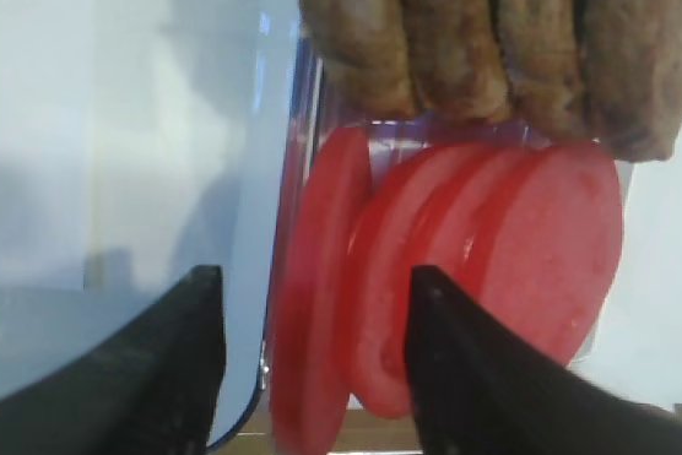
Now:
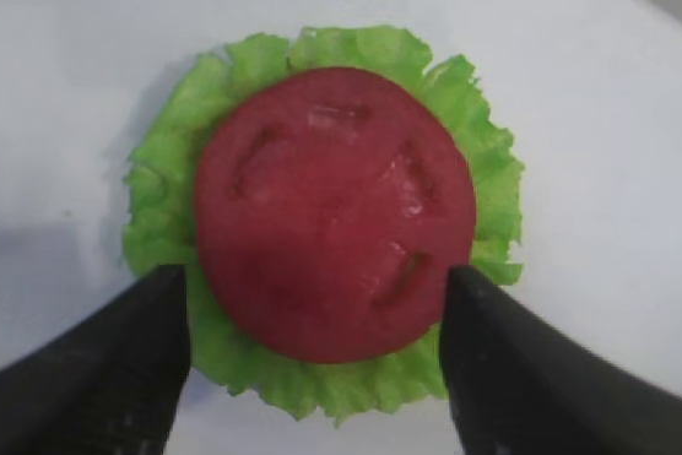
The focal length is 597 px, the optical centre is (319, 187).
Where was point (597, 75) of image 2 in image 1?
out of view
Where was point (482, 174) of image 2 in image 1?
out of view
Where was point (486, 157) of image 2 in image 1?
out of view
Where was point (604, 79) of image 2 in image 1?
out of view
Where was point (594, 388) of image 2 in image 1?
on the gripper
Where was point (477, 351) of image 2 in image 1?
on the gripper
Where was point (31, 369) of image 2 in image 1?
on the gripper
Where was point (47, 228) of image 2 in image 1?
out of view
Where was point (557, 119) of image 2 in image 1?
out of view
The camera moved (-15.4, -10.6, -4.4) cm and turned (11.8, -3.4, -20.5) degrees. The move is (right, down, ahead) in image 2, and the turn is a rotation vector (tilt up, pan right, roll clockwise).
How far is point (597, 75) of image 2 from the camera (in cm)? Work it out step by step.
Same point in image 1: out of view, so can't triangulate
Depth by eye: about 20.1 cm
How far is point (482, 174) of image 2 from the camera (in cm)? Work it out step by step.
Same point in image 1: out of view, so can't triangulate
Depth by eye: about 17.6 cm
